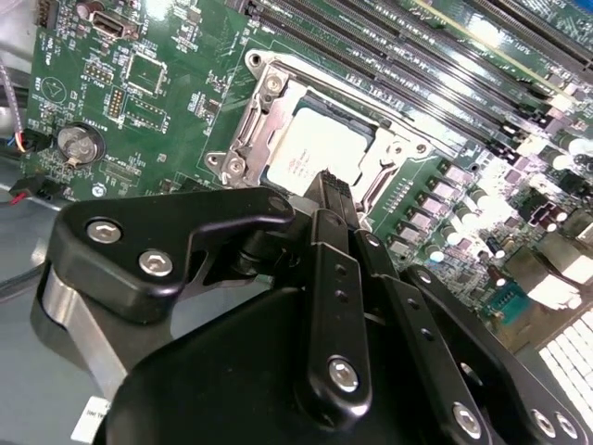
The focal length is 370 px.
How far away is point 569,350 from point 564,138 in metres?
0.113

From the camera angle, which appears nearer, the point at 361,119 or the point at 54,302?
the point at 54,302

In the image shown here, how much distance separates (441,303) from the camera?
0.361 ft

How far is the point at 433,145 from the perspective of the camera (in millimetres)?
189

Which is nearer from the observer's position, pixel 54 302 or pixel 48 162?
pixel 54 302

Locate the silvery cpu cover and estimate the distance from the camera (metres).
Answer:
[264, 88], 0.173 metres

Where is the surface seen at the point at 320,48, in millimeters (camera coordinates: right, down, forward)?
(11, -78, 166)

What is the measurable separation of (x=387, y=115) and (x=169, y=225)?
0.132 m

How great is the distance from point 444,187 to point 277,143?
9.1 cm

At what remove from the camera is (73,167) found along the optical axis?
0.635 ft

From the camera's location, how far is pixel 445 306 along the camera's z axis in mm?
109

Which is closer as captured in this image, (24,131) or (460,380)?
(460,380)

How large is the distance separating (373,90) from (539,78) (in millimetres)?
75

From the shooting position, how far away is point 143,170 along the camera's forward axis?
20.0 cm

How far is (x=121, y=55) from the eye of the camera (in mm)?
172

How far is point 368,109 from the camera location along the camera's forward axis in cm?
17.9

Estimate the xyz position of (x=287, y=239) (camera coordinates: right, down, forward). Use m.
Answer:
(-0.003, 0.006, 0.115)

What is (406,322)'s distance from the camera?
0.285 feet
